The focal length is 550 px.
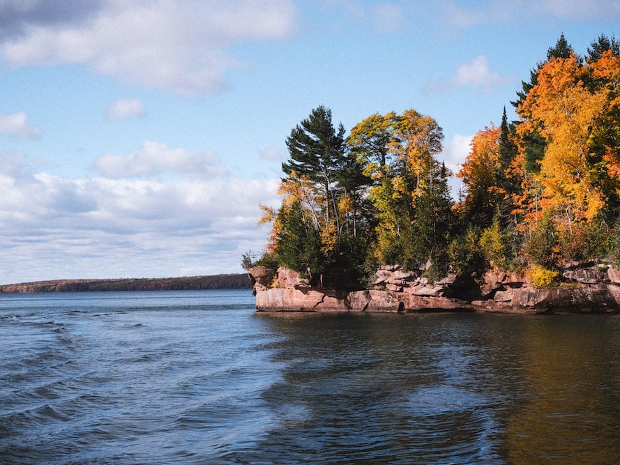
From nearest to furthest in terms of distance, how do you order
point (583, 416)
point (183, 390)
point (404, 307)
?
point (583, 416) → point (183, 390) → point (404, 307)

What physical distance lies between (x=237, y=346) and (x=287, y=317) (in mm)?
22314

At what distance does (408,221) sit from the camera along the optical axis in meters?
61.1

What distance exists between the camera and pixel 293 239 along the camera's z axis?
62981 millimetres

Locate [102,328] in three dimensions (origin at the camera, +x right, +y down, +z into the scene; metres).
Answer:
(-18.82, 8.74, 49.70)

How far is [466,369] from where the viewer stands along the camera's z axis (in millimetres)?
22447

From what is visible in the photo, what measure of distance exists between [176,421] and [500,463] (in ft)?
29.5

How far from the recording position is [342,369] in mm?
23867

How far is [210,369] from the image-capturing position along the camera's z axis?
2437cm

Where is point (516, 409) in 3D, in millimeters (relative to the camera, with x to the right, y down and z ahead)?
(5803, 4979, 15310)

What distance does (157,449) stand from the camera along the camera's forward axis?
13.1m

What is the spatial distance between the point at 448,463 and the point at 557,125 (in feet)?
145

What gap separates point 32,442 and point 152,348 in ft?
64.4

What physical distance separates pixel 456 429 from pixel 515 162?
54997mm

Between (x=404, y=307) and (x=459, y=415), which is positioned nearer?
(x=459, y=415)

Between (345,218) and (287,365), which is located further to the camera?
(345,218)

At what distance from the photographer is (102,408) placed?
17.5 metres

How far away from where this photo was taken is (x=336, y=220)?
71.0 meters

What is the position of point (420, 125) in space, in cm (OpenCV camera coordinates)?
(1305, -1263, 6455)

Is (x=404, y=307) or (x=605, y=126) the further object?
(x=404, y=307)

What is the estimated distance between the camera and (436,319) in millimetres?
47094

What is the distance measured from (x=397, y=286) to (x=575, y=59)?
1138 inches

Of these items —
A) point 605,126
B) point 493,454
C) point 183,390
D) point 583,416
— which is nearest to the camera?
point 493,454
